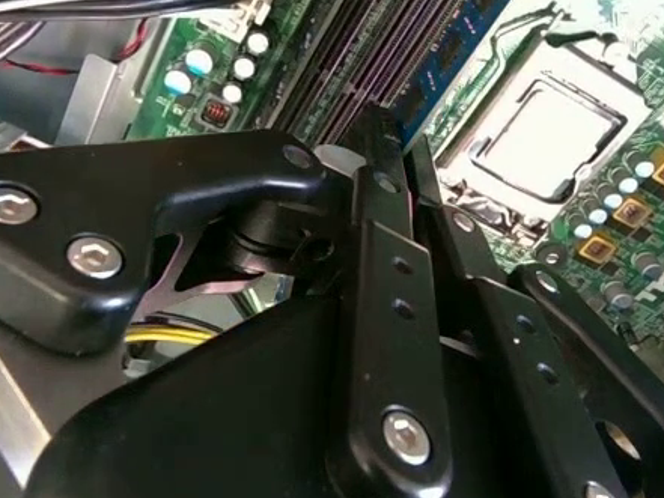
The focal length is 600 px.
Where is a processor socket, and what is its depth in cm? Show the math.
Pixel: (559, 113)
Edge pixels: (490, 201), (600, 63)
Span in the image = √((600 − 490)² + (201 − 63)²) = 176 px
Real span ≈ 5.5 cm
Depth = focal length × real span / span in the image = 600 × 5.5 / 176 = 18.8 cm
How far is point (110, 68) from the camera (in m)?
0.19
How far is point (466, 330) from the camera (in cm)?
10.1
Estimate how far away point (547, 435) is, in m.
0.07
